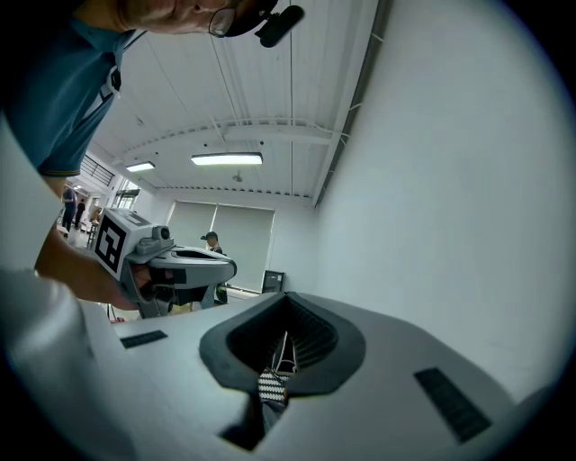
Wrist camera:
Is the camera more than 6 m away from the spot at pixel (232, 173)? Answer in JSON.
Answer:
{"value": false}
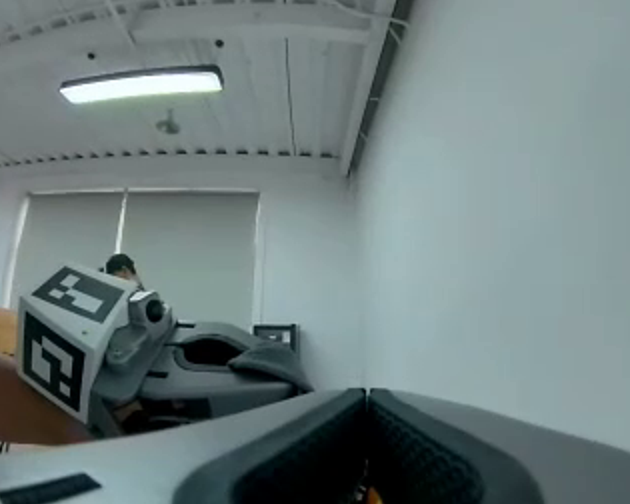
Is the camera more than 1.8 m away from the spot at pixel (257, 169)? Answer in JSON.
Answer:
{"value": true}
